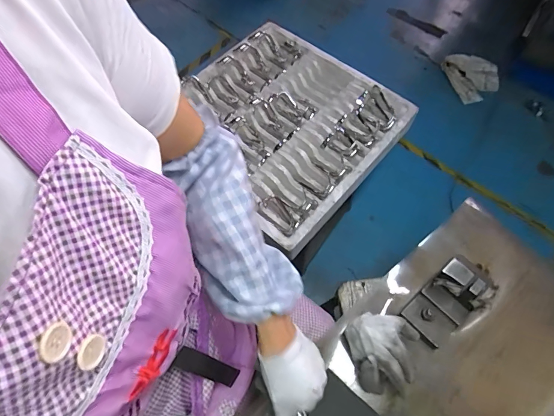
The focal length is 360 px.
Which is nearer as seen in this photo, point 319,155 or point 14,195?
point 14,195

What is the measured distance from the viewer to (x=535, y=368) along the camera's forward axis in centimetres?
50.1

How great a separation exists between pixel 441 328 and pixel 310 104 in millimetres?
715

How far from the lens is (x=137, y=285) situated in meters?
0.239

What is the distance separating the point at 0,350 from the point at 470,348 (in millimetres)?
527

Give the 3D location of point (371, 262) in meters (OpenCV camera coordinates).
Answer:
(0.352, 0.202, 1.340)

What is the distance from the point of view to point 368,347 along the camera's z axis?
0.439 m

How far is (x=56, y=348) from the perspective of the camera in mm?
183

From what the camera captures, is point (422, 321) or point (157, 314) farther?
point (422, 321)

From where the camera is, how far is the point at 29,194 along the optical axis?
0.193 m

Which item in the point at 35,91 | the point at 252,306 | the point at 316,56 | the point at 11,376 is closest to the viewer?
the point at 11,376

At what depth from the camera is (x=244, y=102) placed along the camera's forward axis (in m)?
1.020

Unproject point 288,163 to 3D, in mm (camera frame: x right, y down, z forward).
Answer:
(30, -113, 920)

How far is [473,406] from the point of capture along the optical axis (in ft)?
1.514

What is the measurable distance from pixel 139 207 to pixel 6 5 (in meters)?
0.124

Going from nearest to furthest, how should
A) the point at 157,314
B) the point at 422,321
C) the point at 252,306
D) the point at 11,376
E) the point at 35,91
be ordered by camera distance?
the point at 11,376 < the point at 35,91 < the point at 157,314 < the point at 252,306 < the point at 422,321

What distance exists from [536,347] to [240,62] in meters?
0.960

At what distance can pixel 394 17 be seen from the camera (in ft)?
6.982

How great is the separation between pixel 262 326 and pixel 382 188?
123.4 cm

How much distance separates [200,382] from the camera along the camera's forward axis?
0.431m

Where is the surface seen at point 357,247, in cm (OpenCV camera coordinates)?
(31.2, 15.5, 139.9)

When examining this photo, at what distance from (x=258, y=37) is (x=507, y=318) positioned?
986 millimetres
